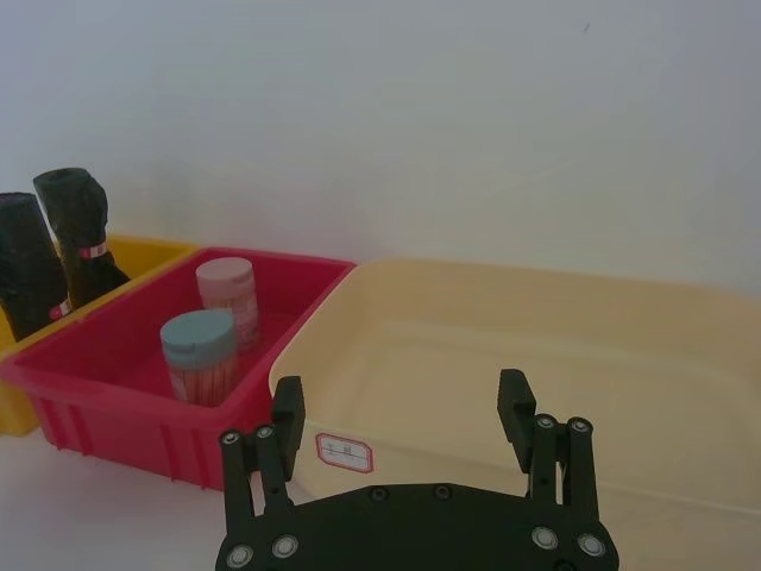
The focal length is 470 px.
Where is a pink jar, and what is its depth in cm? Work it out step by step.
Position in the image: (226, 278)
Opposite edges: (205, 307), (255, 301)
Apparent span = √((255 − 205)² + (307 − 301)²) = 50 px
Actual span ≈ 4.4 cm
Distance = focal length × actual span / apparent span = 470 × 4.4 / 50 = 41.4 cm
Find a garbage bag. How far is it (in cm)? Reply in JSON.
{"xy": [73, 196], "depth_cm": 41.2}
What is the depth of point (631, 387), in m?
0.402
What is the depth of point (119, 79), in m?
0.473
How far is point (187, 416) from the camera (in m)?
0.268
